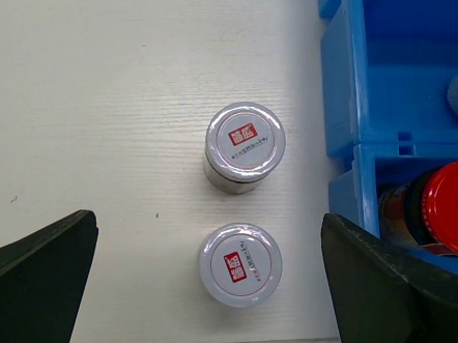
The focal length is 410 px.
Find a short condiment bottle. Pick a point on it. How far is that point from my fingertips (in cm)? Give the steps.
Where the fingertips would meet: pixel (206, 221), depth ≈ 14.9 cm
Short condiment bottle: pixel (246, 140), depth ≈ 30.8 cm
Ahead = object depth − fingertip depth = 30.8 − 14.9 = 15.9 cm
Right of the fingertips ≈ 2.4 cm
Down from the fingertips ≈ -4.4 cm
Total distance = √(ahead² + right² + down²) = √(15.9² + 2.4² + (-4.4)²) = 16.7 cm
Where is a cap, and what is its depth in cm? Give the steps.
Position in the image: (239, 257)
Edges: (199, 265), (282, 265)
Size in pixels = 282 − 199 = 83 px
True size ≈ 6.0 cm
Distance = focal length × true size ÷ size in pixels = 410 × 6.0 ÷ 83 = 29.6 cm
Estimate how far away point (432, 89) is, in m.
0.424
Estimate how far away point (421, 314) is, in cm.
7.4
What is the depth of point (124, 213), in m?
0.389
